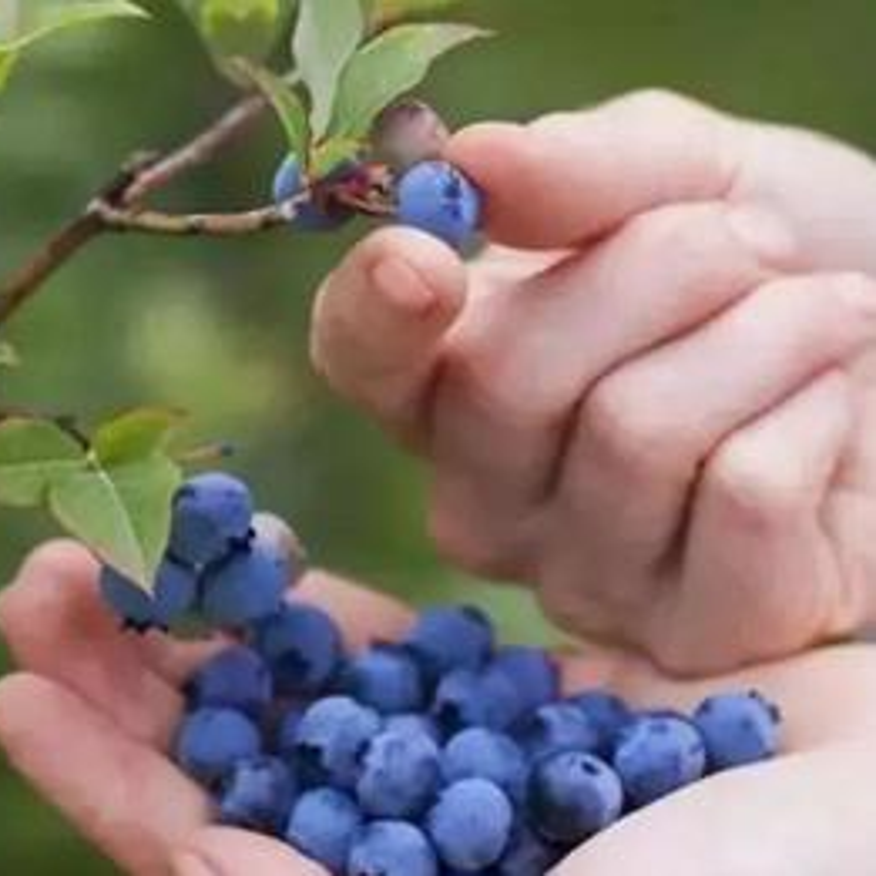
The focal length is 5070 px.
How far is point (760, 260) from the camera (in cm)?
88.4
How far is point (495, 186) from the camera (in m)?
0.84
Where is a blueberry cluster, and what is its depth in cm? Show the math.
Position in the image: (391, 182)
Endpoints: (273, 186), (468, 179)
Apparent span = sqrt((468 - 273)**2 + (186 - 179)**2) = 195 px
True span ~ 3.1 cm
Depth = focal length * true span / apparent span = 5070 * 3.1 / 195 = 80.6 cm
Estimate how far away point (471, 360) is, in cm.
87.5
